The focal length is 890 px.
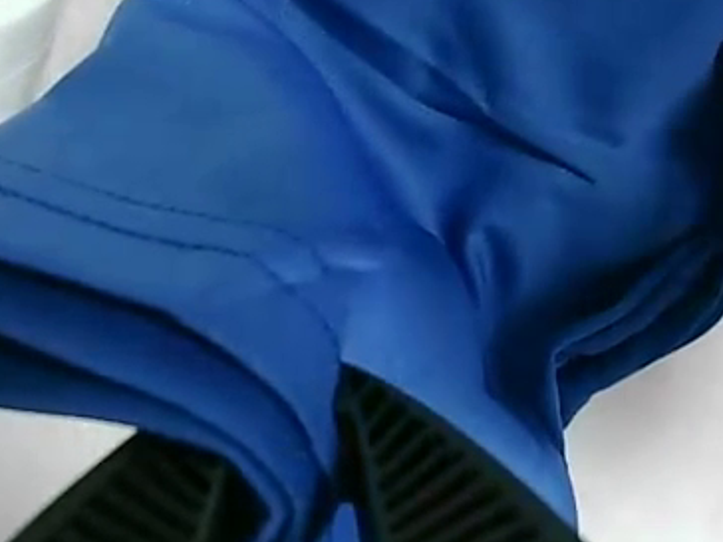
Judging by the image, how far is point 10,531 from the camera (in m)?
0.266

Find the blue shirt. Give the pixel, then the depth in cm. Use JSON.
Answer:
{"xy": [416, 118], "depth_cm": 21.0}

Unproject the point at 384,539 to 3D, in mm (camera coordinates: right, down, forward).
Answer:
(2, 29, 96)

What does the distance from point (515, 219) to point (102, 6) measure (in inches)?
4.29

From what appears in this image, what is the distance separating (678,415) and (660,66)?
0.324ft

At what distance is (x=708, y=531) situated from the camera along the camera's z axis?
0.262 meters

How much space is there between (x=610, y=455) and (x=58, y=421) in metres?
0.156

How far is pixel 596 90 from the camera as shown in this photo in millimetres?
209

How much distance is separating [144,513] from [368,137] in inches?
4.92

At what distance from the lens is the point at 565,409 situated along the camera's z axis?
0.785ft

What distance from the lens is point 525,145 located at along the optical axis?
21.3 centimetres

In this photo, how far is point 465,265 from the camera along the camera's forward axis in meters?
0.218

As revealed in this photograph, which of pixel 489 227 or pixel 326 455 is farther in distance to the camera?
pixel 489 227

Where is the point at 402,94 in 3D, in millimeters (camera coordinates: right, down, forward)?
(9, -41, 208)

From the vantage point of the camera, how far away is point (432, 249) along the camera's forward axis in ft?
0.696

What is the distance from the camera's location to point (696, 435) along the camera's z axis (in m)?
0.252

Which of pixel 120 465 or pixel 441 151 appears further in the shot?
pixel 441 151
